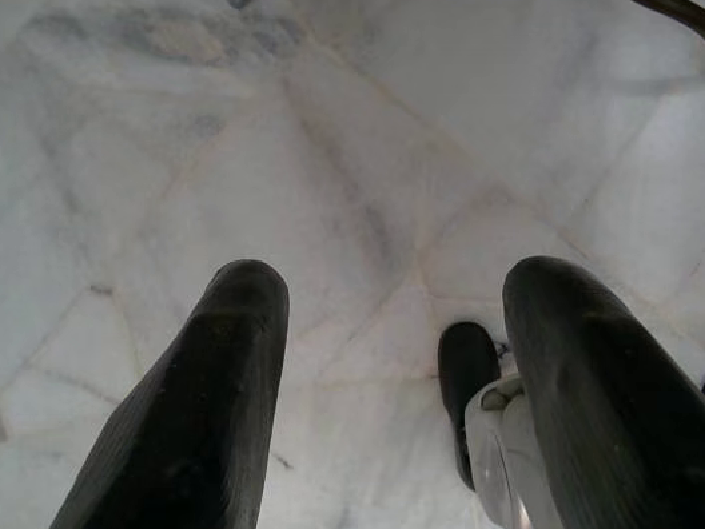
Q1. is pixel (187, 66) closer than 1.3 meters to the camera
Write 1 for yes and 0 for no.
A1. 1

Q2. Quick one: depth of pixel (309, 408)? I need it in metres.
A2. 0.667 meters

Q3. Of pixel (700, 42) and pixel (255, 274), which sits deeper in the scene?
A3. pixel (700, 42)

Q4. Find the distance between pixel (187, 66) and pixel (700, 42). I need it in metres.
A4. 0.650 meters

